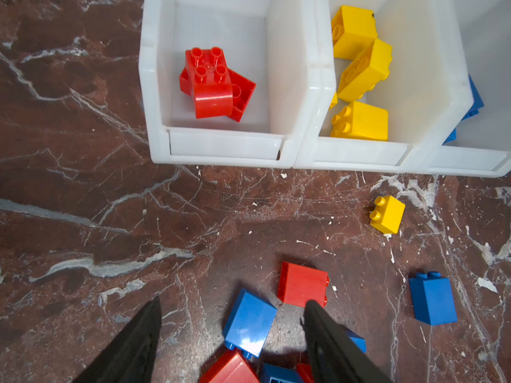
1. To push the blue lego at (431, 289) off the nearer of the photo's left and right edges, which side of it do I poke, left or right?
left
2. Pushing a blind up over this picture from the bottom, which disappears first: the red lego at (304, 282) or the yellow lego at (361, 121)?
the red lego
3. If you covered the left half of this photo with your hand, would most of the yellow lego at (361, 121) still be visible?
yes
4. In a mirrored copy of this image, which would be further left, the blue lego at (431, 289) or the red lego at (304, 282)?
the blue lego
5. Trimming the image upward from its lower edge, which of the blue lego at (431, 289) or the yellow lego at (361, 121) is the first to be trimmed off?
the blue lego
